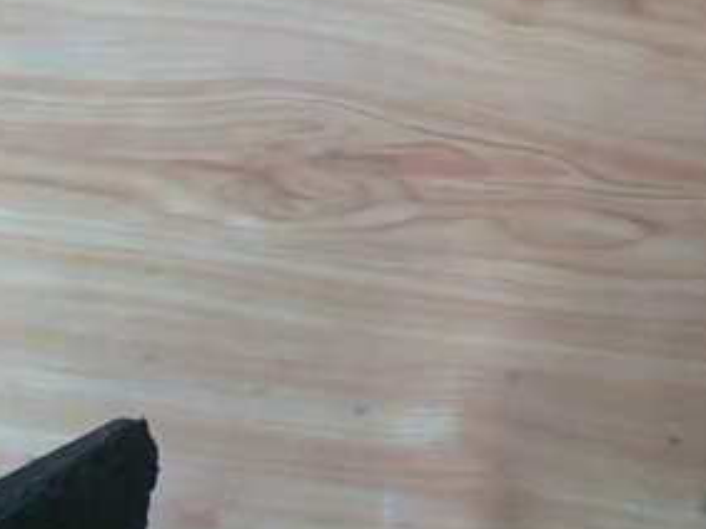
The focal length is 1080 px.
pixel x=589, y=420 camera depth: 0.31 m
camera-to-pixel x=547, y=248 distance: 0.33 m
pixel x=86, y=402 / pixel x=480, y=48 distance: 0.16 m
camera-to-pixel x=400, y=323 distance: 0.32 m
